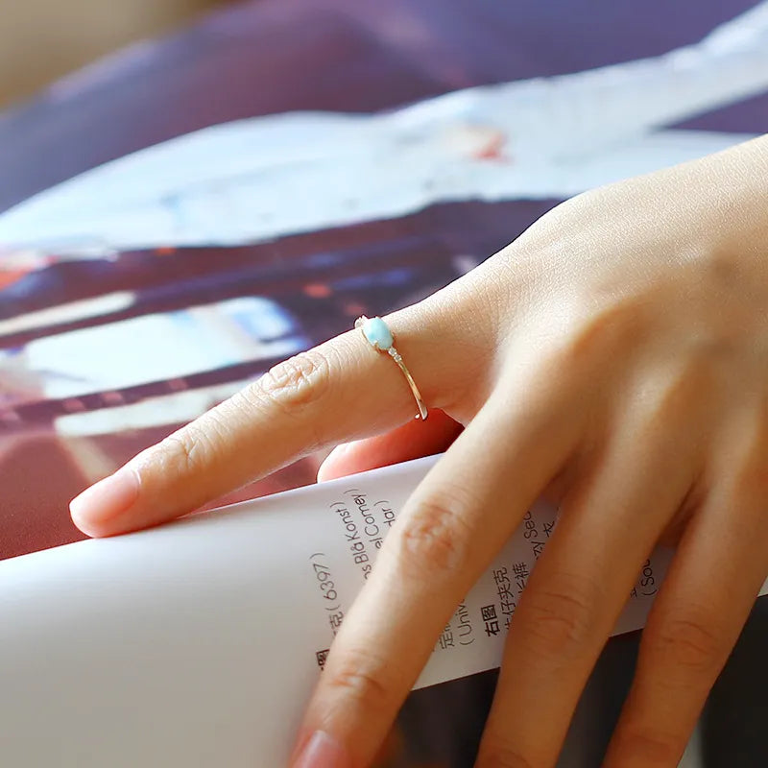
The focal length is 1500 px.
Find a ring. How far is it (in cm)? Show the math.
Location: (387, 346)
Opposite edges: (364, 315), (425, 418)
Apparent size = √((425 - 364)² + (418 - 315)²) = 120 px
Actual size ≈ 1.8 cm
Distance = focal length × actual size / apparent size = 1500 × 1.8 / 120 = 22.5 cm
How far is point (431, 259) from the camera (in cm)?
28.9
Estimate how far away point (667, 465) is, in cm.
21.4
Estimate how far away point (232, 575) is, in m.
0.197
